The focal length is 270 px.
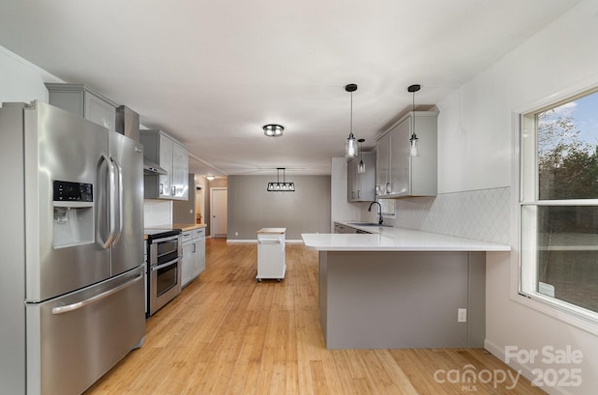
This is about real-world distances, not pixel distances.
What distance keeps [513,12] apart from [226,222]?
9329 millimetres

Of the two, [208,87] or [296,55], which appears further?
[208,87]

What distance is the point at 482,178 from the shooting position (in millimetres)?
2384

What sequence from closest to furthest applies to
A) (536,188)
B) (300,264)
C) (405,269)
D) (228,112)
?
(536,188) < (405,269) < (228,112) < (300,264)

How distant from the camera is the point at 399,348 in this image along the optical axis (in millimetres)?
2319

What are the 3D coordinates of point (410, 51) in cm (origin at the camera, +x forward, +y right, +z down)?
(203, 82, -108)

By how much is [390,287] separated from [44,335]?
232 centimetres

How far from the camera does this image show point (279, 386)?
5.99 ft

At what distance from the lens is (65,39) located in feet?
6.07

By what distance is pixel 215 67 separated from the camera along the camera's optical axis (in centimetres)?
224

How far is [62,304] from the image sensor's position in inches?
60.4

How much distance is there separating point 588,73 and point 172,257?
3.99m

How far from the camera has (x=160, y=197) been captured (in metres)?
3.72

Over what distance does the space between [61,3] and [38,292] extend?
161 centimetres

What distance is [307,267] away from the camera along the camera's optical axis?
5537 mm

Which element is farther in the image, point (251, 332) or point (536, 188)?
point (251, 332)

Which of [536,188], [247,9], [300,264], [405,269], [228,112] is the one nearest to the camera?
[247,9]

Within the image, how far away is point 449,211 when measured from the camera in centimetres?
290

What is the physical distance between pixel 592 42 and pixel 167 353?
349cm

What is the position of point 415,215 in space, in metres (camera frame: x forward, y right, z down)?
(3.80, 1.61, 0.25)

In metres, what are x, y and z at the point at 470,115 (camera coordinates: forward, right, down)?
(2.53, 1.57, -0.75)

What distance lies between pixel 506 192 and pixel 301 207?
7.45 meters

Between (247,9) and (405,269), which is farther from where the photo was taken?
(405,269)
